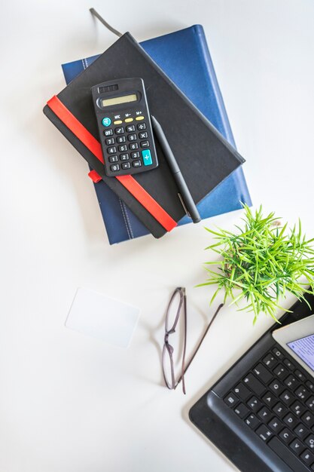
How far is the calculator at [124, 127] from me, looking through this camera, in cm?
80cm.
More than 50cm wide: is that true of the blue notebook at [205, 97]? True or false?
False.
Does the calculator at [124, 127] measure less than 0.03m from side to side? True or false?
False.
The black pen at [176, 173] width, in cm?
1cm.
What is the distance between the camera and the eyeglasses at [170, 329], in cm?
86cm.
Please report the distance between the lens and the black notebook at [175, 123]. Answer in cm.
81cm.
